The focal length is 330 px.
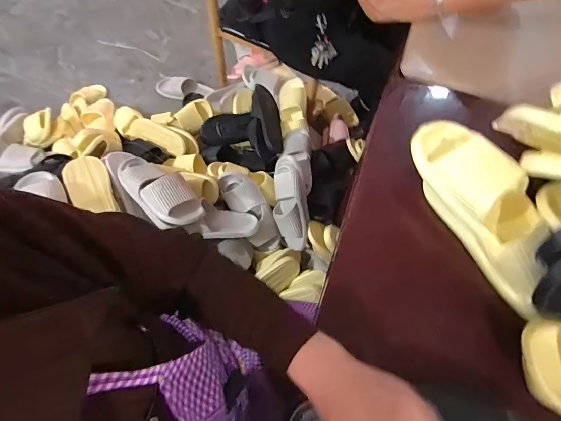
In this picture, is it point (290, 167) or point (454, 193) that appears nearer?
point (454, 193)

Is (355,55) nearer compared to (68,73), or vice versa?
(355,55)

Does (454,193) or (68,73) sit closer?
(454,193)

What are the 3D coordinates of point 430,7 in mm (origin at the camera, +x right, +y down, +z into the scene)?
(294, -399, 625)

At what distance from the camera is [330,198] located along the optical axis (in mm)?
1028

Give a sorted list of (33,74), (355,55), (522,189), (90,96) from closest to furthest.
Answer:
(522,189)
(355,55)
(90,96)
(33,74)

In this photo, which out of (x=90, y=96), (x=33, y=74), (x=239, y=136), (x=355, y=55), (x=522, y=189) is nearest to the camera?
(x=522, y=189)

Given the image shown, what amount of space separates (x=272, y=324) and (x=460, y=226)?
28.7 centimetres

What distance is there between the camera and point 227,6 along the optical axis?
3.584ft

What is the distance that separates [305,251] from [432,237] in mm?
586

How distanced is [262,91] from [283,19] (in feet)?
0.923

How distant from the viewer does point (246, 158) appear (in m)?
1.149

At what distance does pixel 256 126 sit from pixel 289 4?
16.92 inches

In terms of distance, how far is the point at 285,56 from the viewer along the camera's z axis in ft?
3.546

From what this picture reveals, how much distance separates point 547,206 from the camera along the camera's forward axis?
42.1 cm

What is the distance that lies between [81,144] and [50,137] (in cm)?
31.7

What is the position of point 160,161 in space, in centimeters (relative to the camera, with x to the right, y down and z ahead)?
(-39.1, -16.0, 108.6)

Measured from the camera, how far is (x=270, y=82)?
131.4 centimetres

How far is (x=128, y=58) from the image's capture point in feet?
5.180

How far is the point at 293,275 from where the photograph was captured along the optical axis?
99.3 cm

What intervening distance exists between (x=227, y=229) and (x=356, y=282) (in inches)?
17.89

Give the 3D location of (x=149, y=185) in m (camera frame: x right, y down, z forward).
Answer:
(-0.339, -0.066, 0.862)

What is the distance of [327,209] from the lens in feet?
3.318
